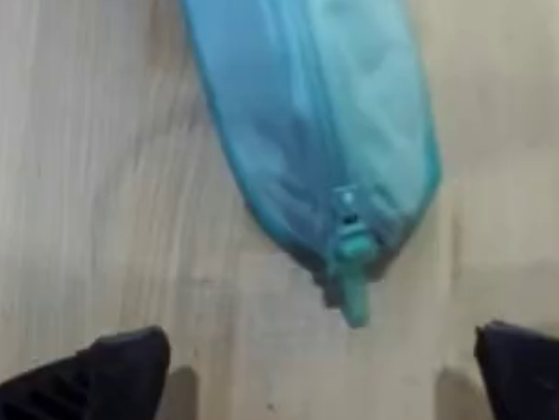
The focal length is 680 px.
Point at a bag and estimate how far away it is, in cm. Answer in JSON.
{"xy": [303, 43], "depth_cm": 20.2}
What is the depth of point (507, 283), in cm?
28.6
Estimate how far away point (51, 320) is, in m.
0.267
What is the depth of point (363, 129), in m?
0.219
